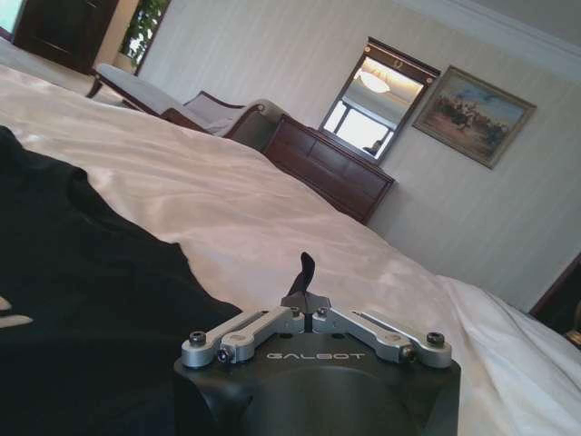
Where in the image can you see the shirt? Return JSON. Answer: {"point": [83, 310]}
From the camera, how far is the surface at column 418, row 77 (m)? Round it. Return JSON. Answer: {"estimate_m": 3.1}
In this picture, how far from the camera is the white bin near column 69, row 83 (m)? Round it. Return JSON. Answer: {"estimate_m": null}
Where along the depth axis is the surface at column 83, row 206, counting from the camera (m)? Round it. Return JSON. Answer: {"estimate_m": 0.4}
